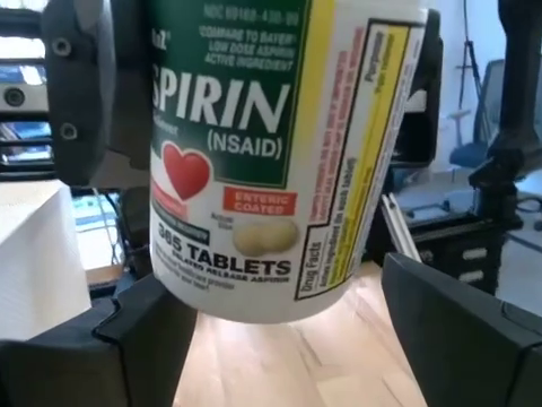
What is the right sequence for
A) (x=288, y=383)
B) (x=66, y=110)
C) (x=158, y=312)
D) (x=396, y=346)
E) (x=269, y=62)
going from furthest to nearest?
(x=396, y=346)
(x=288, y=383)
(x=66, y=110)
(x=158, y=312)
(x=269, y=62)

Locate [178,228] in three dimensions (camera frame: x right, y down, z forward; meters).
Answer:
(-0.018, 0.005, 0.068)

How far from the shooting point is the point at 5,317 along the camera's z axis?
0.244 meters

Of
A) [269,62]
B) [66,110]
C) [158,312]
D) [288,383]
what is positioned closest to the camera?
[269,62]

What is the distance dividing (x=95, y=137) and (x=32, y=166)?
0.099 feet

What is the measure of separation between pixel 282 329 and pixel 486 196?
0.446 m

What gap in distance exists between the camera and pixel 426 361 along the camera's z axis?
0.084 meters

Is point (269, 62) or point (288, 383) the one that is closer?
point (269, 62)

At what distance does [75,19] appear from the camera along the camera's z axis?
10.8 cm

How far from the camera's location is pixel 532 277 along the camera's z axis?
190.9 centimetres

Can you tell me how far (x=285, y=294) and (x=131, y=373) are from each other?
0.031m

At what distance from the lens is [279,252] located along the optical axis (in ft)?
0.217

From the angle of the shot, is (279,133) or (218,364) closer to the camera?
(279,133)

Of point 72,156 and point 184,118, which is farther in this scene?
point 72,156

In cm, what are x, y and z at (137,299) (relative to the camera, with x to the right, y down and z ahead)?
(-2.8, 2.0, 7.4)

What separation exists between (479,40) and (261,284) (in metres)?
3.582

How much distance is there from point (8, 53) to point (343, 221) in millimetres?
122

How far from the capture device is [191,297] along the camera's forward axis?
75 millimetres

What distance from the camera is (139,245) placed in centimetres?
49.9

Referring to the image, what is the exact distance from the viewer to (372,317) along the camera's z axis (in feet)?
1.608

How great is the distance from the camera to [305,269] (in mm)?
69

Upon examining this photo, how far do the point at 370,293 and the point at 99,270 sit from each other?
452 millimetres

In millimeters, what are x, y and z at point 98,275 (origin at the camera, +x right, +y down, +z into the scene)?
(-302, 126, 619)
